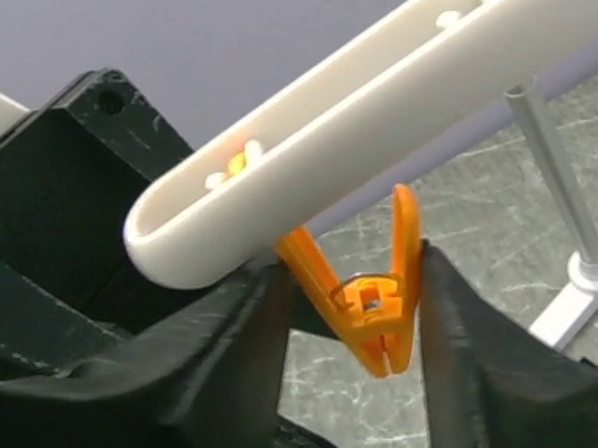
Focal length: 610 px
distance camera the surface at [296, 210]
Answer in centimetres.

12 cm

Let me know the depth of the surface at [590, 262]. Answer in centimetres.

52 cm

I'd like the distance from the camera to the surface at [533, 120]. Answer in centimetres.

42 cm

